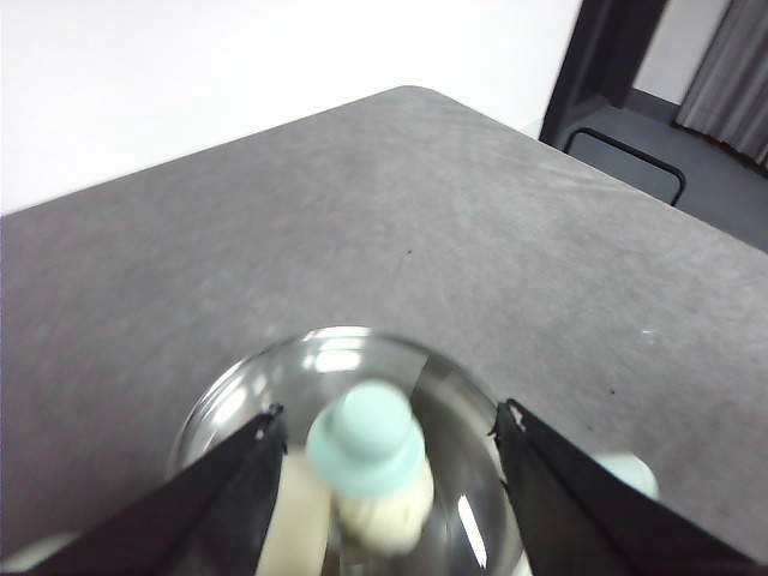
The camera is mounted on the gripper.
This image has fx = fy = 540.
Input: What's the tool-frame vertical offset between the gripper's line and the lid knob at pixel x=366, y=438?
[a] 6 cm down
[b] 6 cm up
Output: a
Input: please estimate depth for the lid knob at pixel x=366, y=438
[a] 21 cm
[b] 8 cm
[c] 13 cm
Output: a
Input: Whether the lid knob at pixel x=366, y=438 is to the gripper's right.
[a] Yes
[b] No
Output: b
